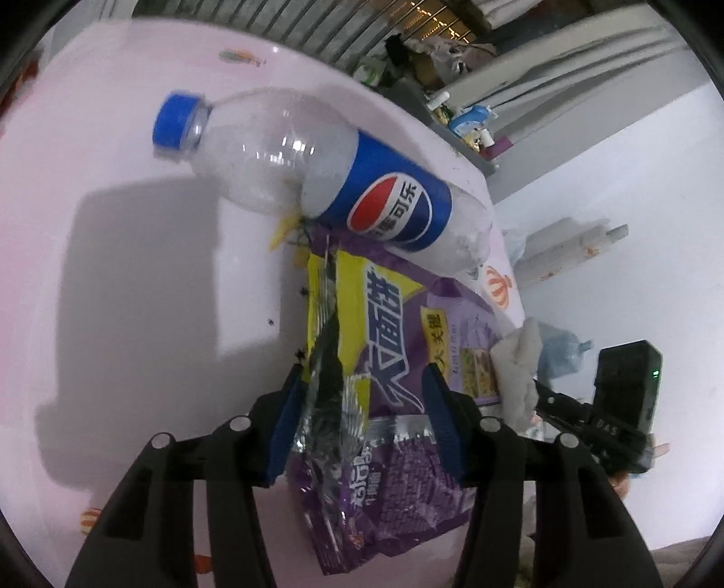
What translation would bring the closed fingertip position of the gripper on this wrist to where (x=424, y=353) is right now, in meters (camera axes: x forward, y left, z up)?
(0.017, -0.034, 0.008)

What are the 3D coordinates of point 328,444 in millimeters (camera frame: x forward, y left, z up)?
(101, 14, -56)

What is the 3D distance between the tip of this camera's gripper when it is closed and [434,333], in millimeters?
53

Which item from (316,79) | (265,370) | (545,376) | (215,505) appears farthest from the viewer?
(545,376)

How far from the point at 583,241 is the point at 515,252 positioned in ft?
1.49

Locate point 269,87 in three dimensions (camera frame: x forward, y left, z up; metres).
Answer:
(0.196, 0.091, 0.209)

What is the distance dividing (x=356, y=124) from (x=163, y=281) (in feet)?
0.85

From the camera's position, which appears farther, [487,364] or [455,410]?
[487,364]

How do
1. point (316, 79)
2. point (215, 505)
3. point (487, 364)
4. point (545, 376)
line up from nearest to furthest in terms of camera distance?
1. point (215, 505)
2. point (487, 364)
3. point (316, 79)
4. point (545, 376)

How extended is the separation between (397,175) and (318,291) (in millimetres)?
82

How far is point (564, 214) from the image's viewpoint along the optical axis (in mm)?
1373

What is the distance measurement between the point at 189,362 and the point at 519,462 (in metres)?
0.13

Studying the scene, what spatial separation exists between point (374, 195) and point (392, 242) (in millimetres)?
43

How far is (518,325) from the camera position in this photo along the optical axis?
0.35m

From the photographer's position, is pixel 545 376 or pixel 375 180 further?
pixel 545 376

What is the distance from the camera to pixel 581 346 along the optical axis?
1215 millimetres

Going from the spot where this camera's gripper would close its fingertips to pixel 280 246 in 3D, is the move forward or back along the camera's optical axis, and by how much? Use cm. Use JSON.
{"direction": "forward", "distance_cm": 2.2}

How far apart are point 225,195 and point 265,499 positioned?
16.0cm

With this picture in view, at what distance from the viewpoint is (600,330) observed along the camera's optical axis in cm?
119.7

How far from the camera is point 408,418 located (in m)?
0.12

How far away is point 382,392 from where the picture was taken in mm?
120

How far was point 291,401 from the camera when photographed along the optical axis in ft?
0.30

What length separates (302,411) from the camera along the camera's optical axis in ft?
0.34

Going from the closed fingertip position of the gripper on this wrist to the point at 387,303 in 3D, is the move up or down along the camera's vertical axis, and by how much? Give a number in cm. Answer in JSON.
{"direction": "up", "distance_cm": 3.5}

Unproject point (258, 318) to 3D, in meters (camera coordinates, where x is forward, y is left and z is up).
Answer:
(0.131, 0.052, -0.007)

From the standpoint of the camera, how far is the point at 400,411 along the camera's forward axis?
4.83 inches
